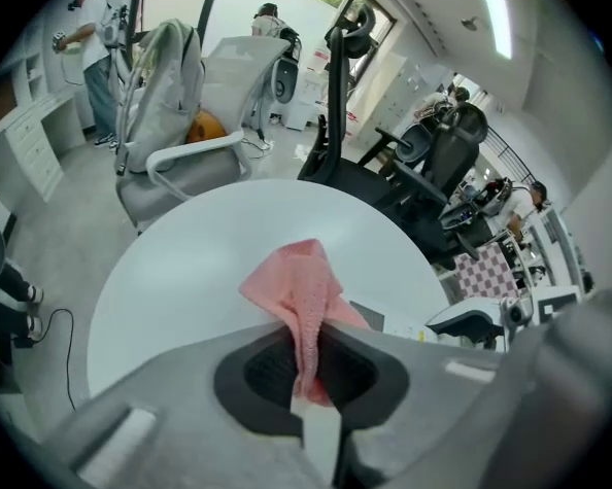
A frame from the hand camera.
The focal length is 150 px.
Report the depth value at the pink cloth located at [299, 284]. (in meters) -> 0.100 m
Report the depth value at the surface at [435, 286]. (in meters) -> 0.243 m
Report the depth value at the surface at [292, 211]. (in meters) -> 0.199 m
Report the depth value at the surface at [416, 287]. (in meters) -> 0.222 m
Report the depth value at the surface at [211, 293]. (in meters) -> 0.118 m
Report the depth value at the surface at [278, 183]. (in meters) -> 0.216 m
